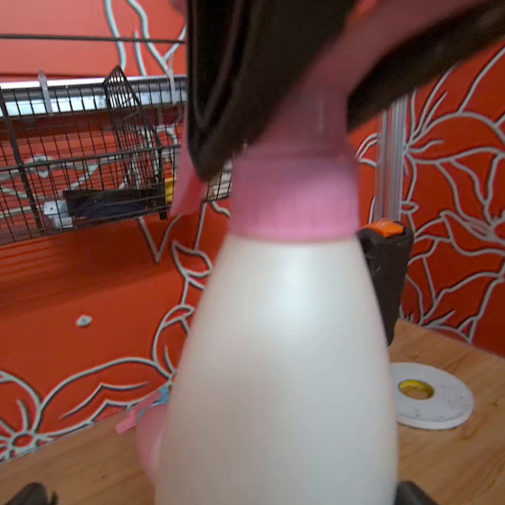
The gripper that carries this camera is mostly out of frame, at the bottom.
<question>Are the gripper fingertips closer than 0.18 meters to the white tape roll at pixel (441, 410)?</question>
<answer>no</answer>
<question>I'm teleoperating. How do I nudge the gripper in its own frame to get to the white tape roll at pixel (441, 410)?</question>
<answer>right by 0.260 meters, down by 0.205 meters and forward by 0.250 meters</answer>
